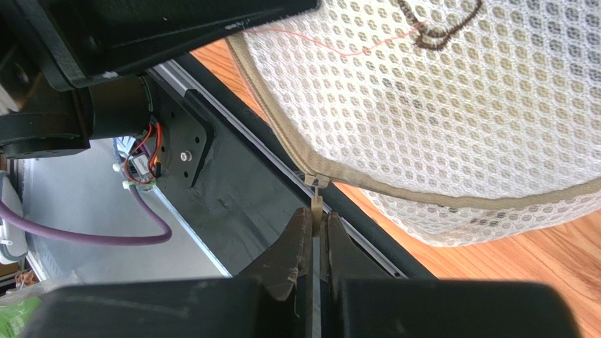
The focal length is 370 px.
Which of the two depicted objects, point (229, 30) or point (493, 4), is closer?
point (493, 4)

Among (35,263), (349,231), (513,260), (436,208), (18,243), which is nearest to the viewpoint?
(436,208)

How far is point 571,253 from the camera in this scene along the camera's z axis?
0.569 feet

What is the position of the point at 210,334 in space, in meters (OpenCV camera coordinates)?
(-0.008, 0.014, 0.032)

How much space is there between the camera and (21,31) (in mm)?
96

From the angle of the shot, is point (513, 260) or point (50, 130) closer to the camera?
point (513, 260)

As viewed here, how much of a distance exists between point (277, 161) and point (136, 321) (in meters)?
0.261

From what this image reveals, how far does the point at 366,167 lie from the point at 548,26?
2.84 inches

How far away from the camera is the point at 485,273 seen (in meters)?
0.202

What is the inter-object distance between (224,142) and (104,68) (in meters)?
0.210

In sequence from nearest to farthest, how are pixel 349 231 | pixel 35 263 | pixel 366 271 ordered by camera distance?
pixel 366 271 → pixel 349 231 → pixel 35 263

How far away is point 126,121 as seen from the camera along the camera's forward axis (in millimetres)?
339

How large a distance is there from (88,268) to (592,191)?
63.5cm

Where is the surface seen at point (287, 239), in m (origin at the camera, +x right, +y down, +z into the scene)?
(-0.004, 0.022, 0.111)

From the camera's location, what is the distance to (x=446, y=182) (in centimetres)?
12.8

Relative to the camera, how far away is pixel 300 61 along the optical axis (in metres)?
0.136

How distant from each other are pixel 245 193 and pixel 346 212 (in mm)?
98

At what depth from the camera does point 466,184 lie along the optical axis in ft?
0.413

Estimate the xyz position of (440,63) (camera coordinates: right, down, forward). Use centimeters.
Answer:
(4.5, -3.4, 11.4)

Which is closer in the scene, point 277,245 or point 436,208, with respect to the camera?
point 277,245

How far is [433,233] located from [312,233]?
0.056 m

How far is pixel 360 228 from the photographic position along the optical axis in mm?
251

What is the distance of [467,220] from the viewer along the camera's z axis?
132 millimetres
